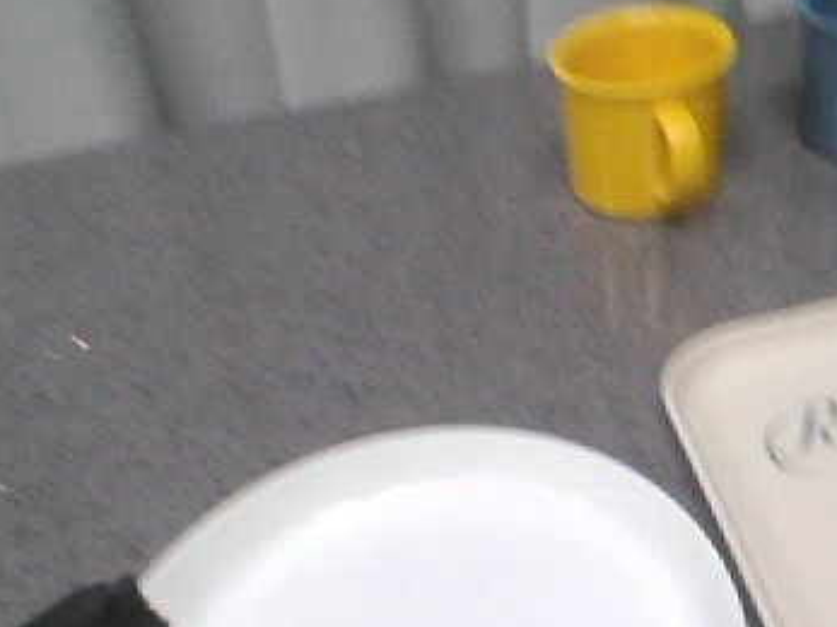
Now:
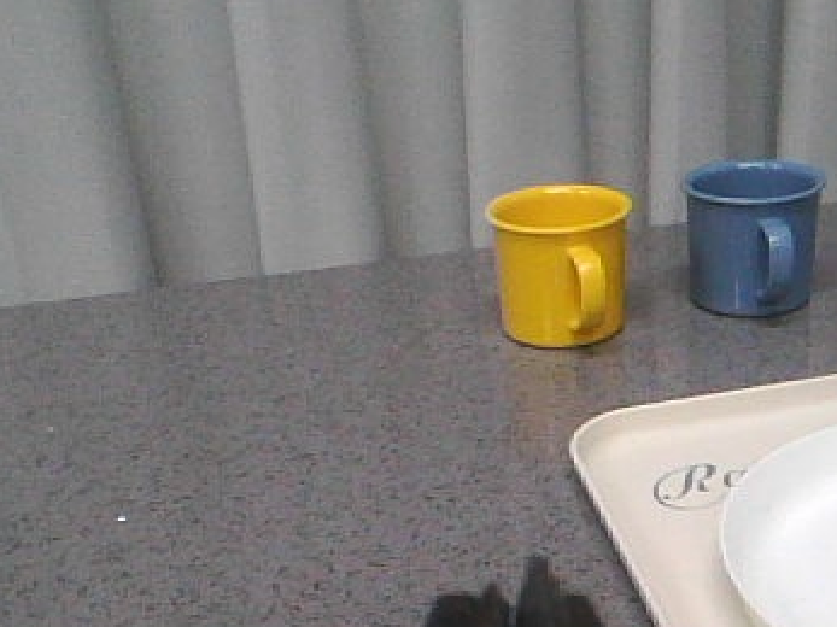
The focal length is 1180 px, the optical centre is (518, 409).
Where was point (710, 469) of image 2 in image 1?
[833, 407]
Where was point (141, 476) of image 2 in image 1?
[158, 422]
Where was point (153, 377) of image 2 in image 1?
[166, 269]
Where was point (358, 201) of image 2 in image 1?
[390, 12]
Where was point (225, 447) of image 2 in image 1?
[253, 376]
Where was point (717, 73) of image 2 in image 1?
out of view
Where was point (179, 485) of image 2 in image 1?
[203, 437]
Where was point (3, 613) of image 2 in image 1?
out of view
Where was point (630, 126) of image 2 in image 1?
out of view
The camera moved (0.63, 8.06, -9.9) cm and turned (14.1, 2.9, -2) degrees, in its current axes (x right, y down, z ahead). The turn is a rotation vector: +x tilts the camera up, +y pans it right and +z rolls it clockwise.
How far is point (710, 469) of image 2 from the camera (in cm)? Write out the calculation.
Match in image 1: (833, 407)
Lens distortion: small
With the camera's turn undone = (833, 407) rotated by (-14.1, -2.9, 2) degrees = (773, 712)
Parallax in y = 712 - 469 = 243 px
Pixels from centre = 712 - 409 = 303 px
Depth = (focal length × move down - pixels from centre × move ahead) / parallax = (1180 × 8.06 - 303 × (-9.9)) / 243 = (9510.8 - (-2999.7)) / 243 = 12510.5 / 243 = 51.5 cm
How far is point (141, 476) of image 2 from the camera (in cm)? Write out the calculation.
Match in image 1: (158, 422)
Lens distortion: small
With the camera's turn undone = (158, 422) rotated by (-14.1, -2.9, 2) degrees = (73, 708)
Parallax in y = 708 - 476 = 232 px
Pixels from centre = 708 - 409 = 299 px
Depth = (focal length × move down - pixels from centre × move ahead) / parallax = (1180 × 8.06 - 299 × (-9.9)) / 232 = (9510.8 - (-2960.1)) / 232 = 12470.9 / 232 = 53.8 cm
